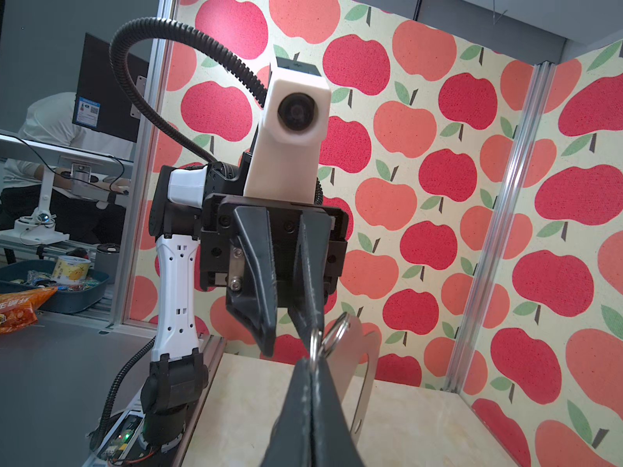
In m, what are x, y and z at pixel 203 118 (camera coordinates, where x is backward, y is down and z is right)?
(-0.691, -0.290, -0.290)

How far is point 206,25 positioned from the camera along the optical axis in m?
0.655

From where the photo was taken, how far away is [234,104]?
69.4 cm

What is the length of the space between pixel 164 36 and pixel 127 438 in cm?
56.1

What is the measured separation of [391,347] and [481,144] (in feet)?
2.111

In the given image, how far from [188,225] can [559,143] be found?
3.079 feet

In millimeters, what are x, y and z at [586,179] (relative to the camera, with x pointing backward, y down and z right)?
(-618, -119, 651)

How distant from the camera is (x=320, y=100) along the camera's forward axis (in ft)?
0.460

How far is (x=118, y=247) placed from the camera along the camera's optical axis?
2.956ft

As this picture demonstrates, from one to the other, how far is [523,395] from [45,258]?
158.4cm

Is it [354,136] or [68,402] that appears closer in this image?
[68,402]

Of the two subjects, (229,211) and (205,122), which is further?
(205,122)

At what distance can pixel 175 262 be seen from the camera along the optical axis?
0.455 m

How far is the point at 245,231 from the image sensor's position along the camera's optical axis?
144 mm

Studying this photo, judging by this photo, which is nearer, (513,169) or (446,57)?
(446,57)

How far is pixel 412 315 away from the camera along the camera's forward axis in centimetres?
83.5

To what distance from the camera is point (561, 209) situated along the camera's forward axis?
657 mm

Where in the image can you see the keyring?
[336, 335]
